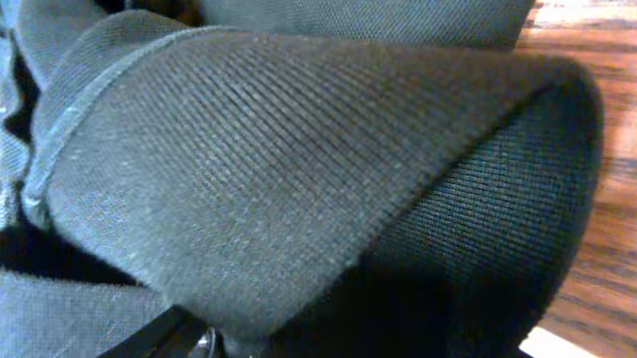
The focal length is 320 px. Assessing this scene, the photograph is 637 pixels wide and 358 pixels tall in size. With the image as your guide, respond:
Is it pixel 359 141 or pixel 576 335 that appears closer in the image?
pixel 359 141

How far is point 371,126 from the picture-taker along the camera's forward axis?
61mm

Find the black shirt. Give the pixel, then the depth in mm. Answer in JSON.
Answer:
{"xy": [298, 170], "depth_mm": 62}

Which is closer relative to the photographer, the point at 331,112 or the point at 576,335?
the point at 331,112

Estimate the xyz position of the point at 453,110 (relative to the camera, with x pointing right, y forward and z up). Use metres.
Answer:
(0.025, 0.059, 0.012)

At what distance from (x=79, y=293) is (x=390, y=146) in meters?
0.084

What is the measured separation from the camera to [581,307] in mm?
81

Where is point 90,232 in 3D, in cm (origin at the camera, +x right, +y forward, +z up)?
(-5.5, 7.7, -1.3)

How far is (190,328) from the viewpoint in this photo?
0.227ft

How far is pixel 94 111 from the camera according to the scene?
2.99 inches

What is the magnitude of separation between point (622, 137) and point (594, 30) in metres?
0.024

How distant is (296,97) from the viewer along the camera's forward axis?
0.063 metres

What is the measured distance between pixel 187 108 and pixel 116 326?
56 mm

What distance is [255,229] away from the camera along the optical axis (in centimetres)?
6.4

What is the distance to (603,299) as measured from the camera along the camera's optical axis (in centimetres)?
7.8

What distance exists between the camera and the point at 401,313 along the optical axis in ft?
0.290

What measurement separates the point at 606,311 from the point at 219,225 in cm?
9.4
